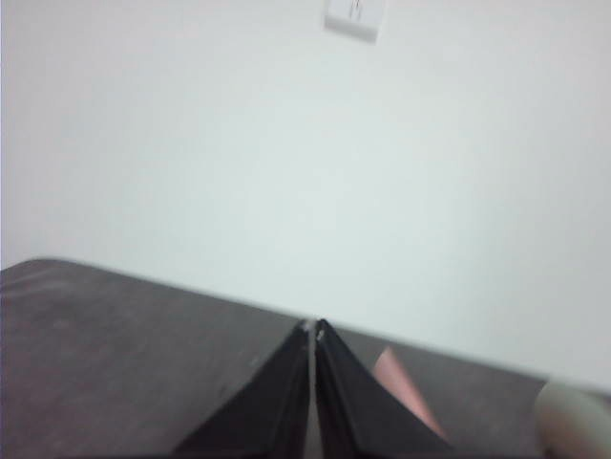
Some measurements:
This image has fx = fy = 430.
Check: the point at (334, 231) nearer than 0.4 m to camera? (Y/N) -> N
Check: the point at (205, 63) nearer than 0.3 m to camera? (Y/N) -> N
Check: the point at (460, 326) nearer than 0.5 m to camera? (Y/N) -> N
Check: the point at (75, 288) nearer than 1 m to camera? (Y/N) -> Y
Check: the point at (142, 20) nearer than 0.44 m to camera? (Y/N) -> N
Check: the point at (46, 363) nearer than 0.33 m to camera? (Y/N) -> N
